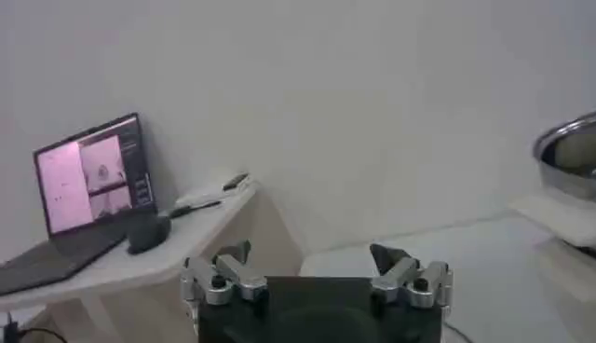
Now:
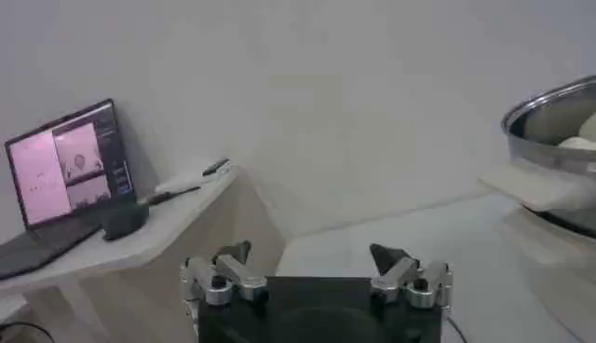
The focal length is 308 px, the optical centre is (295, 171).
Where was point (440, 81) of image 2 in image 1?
[462, 101]
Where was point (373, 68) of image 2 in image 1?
[395, 87]
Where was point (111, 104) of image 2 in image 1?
[135, 118]
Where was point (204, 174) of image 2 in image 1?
[224, 189]
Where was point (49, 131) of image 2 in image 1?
[76, 143]
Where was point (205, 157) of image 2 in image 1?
[224, 169]
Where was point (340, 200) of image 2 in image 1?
[358, 218]
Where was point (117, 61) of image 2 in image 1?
[143, 76]
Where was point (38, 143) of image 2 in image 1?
[64, 153]
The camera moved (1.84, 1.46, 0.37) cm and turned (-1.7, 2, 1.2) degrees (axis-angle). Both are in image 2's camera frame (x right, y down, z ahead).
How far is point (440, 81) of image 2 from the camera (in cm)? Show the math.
Same point in image 1: (462, 101)
Lens distortion: small
With the camera's turn undone = (462, 101) rotated by (1.7, -2, -1.2) degrees = (448, 89)
Parallax in x = 448 − 440 = 8 px, too small to triangulate
Estimated depth ≈ 58.7 cm
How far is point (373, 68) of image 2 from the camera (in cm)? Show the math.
Same point in image 1: (395, 87)
Lens distortion: small
With the camera's turn undone = (395, 87) rotated by (1.7, -2, -1.2) degrees = (382, 76)
Parallax in x = 382 − 373 = 9 px, too small to triangulate
Estimated depth ≈ 60.4 cm
